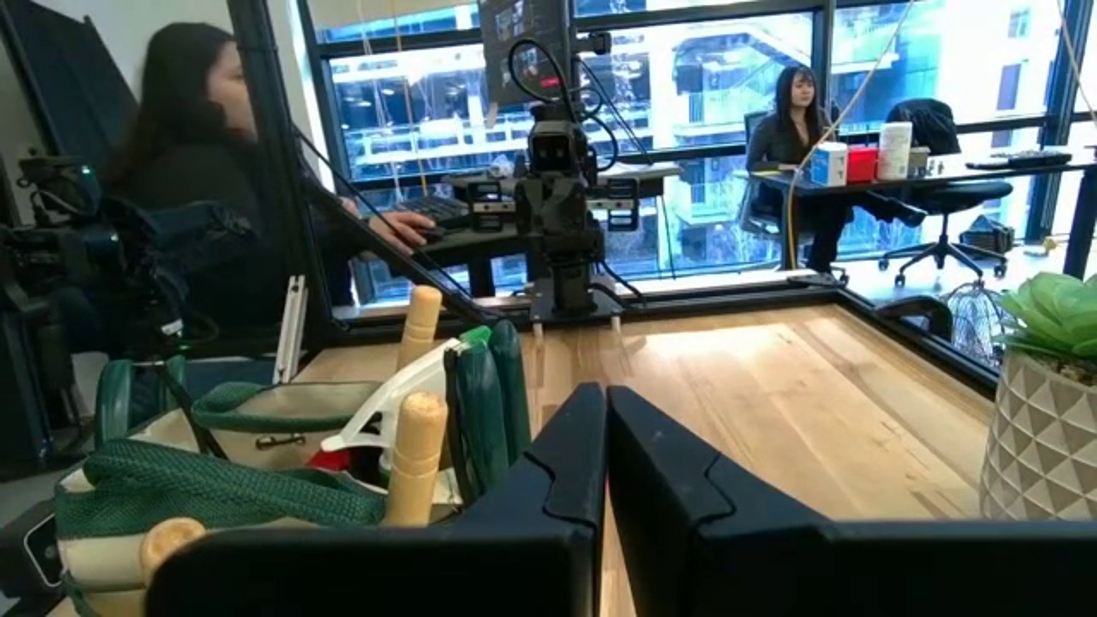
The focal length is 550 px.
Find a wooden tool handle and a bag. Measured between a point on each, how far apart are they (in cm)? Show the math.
Wooden tool handle: pixel (420, 429), depth ~ 20.9 cm
Bag: pixel (143, 482), depth ~ 22.6 cm
Difference in the image plane ~ 12.3 cm
Depth difference = 22.6 - 20.9 = 1.7 cm
Straight-line distance = sqrt(difference in the image plane**2 + depth difference**2) = sqrt(12.3**2 + 1.7**2) = 12.4 cm
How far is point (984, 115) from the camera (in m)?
3.246
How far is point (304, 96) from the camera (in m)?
3.401
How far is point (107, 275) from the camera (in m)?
0.756
